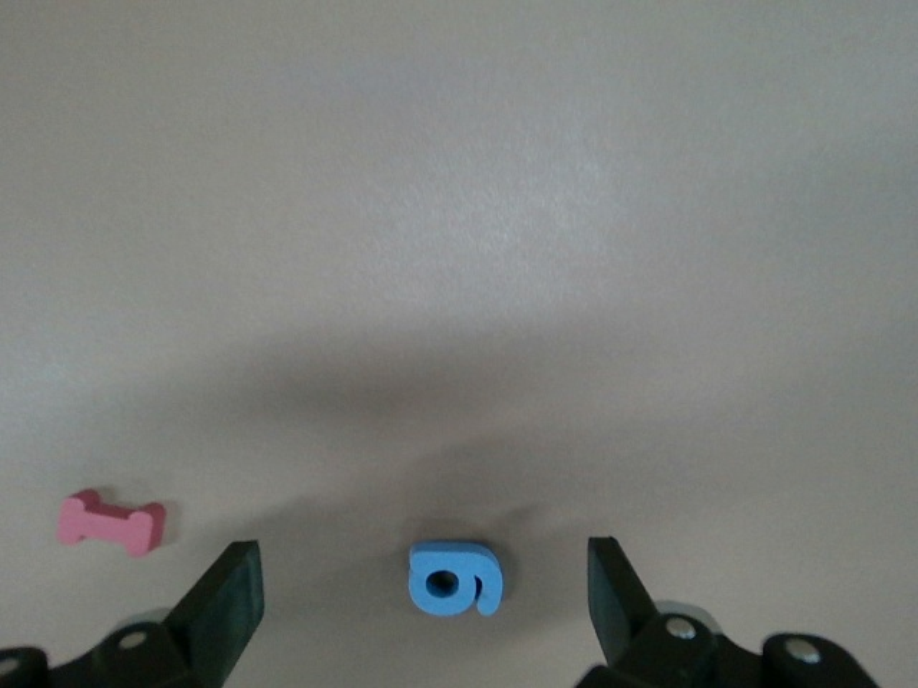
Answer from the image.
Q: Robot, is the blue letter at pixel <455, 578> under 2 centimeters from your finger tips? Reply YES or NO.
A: NO.
